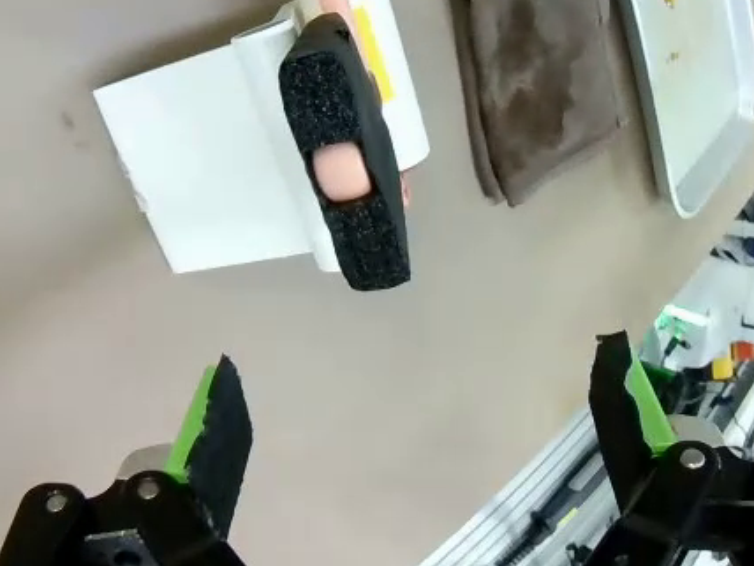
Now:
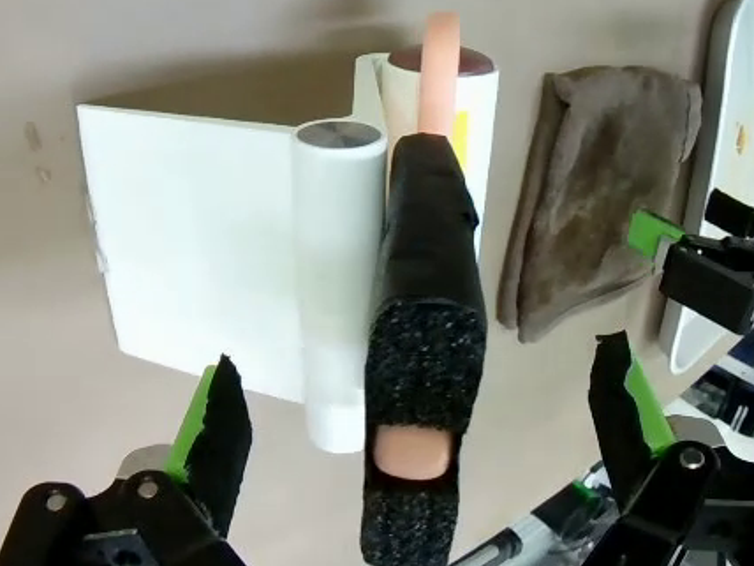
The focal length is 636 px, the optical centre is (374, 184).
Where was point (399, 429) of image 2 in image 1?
[327, 155]
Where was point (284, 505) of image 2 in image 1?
[354, 399]
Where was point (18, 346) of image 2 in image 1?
[94, 289]
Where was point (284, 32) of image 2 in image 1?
[224, 2]
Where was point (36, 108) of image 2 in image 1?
[63, 100]
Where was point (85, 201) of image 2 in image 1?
[117, 160]
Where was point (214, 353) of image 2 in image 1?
[239, 239]
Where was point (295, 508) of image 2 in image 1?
[365, 402]
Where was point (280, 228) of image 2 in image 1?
[251, 113]
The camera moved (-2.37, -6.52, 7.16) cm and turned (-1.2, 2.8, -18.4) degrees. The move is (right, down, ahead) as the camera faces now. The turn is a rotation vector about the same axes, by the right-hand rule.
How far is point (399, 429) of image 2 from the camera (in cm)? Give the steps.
In image 1: (327, 155)
Lens distortion: too large to triangulate
Estimated depth ≈ 11.7 cm
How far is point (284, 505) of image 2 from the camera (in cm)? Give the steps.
In image 1: (354, 399)
Lens distortion: too large to triangulate
Estimated depth ≈ 33.2 cm
